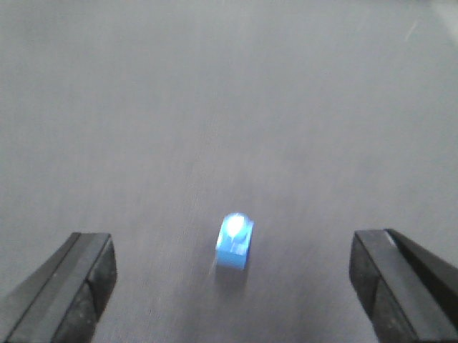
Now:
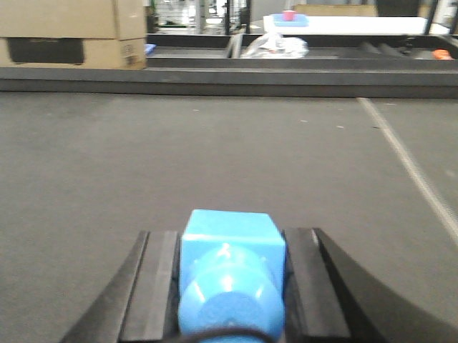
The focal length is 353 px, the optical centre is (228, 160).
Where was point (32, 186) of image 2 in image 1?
[30, 83]
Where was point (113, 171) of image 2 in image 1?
[125, 72]
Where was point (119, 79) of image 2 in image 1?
out of view
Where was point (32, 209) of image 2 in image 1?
[30, 114]
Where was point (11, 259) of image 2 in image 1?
[6, 181]
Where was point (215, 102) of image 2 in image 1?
out of view
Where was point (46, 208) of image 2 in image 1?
[47, 115]
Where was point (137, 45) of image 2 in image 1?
out of view
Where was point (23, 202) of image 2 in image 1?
[19, 105]
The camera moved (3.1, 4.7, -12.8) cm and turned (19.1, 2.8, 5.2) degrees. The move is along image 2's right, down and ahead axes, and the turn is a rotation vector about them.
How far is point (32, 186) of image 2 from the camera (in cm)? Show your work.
Same point in image 1: (30, 83)
Lens distortion: small
Corrected for the turn = (30, 83) rotated by (-19.1, -2.8, -5.2) degrees = (7, 221)
Parallax in y = 221 − 186 = 35 px
Pixels from centre = 221 − 160 = 61 px
Depth = (focal length × move down − pixels from centre × move ahead) ÷ parallax = (353 × 4.7 − 61 × (-12.8)) ÷ 35 = (1659.1 − (-780.8)) ÷ 35 = 2439.9 ÷ 35 = 69.7 cm
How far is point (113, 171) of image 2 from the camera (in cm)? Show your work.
Same point in image 1: (125, 72)
Lens distortion: small
Corrected for the turn = (125, 72) rotated by (-19.1, -2.8, -5.2) degrees = (106, 201)
Parallax in y = 201 − 171 = 30 px
Pixels from centre = 201 − 160 = 41 px
Depth = (focal length × move down − pixels from centre × move ahead) ÷ parallax = (353 × 4.7 − 41 × (-12.8)) ÷ 30 = (1659.1 − (-524.8)) ÷ 30 = 2183.9 ÷ 30 = 72.8 cm
